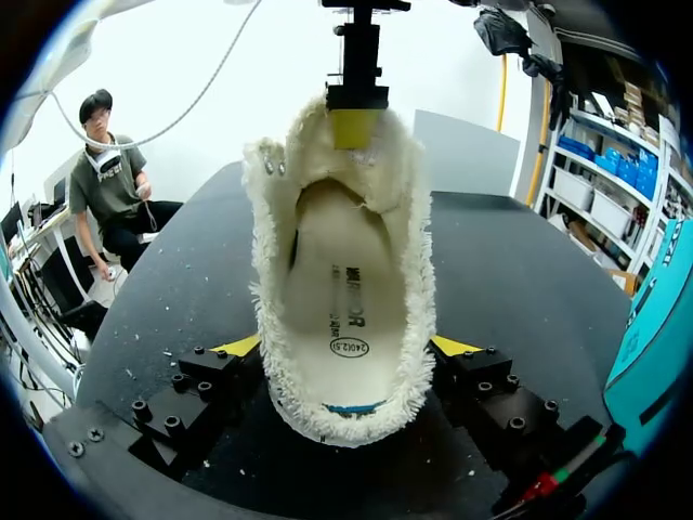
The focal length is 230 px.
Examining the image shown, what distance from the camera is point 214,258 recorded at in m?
0.190

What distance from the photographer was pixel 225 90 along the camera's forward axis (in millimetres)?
1003

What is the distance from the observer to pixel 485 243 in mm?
237

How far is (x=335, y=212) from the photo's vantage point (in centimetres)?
14.1

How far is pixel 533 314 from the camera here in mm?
142

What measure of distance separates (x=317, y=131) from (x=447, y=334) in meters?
0.148

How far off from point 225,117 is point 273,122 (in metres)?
0.333

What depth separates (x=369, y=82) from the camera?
8.6 cm

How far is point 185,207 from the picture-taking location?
0.299 m

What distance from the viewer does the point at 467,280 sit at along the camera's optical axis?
7.07 inches

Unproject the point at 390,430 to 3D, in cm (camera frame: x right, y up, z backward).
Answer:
(1.5, -6.1, -6.3)

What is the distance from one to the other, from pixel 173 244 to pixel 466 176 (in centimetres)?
47.6

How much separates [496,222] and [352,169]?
0.272m

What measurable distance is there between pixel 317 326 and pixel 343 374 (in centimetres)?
2.8

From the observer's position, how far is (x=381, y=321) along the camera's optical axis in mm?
111

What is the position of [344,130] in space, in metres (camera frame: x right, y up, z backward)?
(-0.002, 0.069, -0.111)

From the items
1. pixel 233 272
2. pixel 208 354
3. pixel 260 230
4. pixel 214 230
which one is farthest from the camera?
pixel 214 230

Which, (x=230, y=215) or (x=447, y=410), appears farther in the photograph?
(x=230, y=215)

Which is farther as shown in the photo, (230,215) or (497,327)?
(230,215)

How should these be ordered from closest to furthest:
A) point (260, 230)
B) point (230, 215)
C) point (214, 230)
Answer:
point (260, 230) → point (214, 230) → point (230, 215)

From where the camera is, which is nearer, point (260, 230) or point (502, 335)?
point (260, 230)

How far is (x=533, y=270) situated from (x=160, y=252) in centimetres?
41.8

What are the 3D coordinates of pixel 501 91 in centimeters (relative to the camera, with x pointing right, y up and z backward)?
(94.9, 102.6, -88.4)
